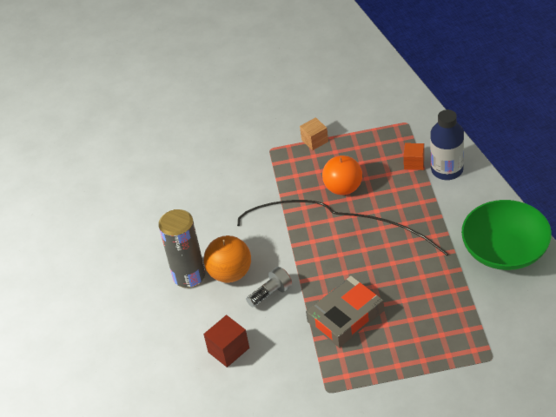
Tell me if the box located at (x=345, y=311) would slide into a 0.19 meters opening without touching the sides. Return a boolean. True
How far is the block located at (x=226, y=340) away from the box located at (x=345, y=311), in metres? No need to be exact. Approximately 0.2 meters
